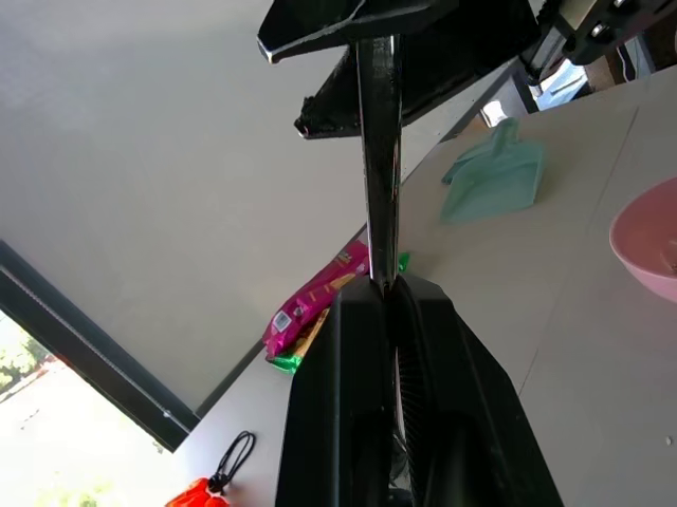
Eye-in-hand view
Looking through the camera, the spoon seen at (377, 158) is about eight centimetres away.
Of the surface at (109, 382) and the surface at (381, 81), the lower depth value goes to the surface at (381, 81).
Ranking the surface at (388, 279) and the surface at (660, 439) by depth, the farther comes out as the surface at (660, 439).
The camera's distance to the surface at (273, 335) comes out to fifty-seven centimetres.
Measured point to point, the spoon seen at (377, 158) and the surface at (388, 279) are three centimetres apart.
